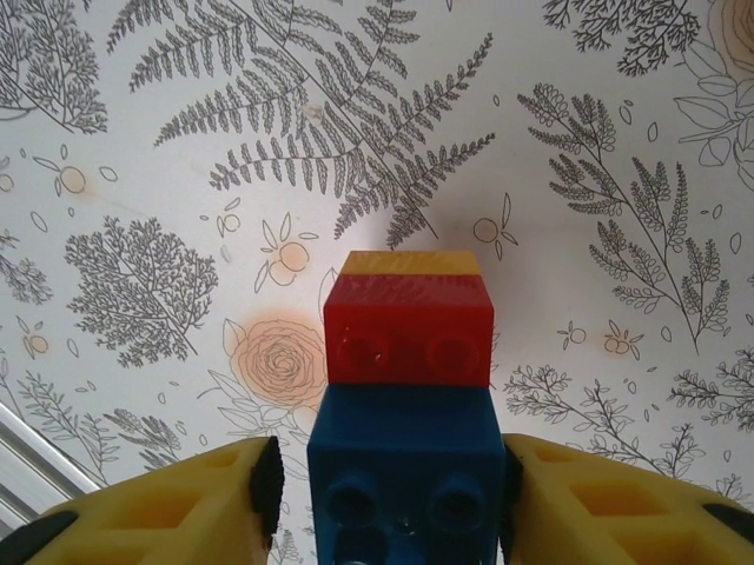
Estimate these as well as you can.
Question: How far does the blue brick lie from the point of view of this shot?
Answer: 75 mm.

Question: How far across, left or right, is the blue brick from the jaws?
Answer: 3 mm right.

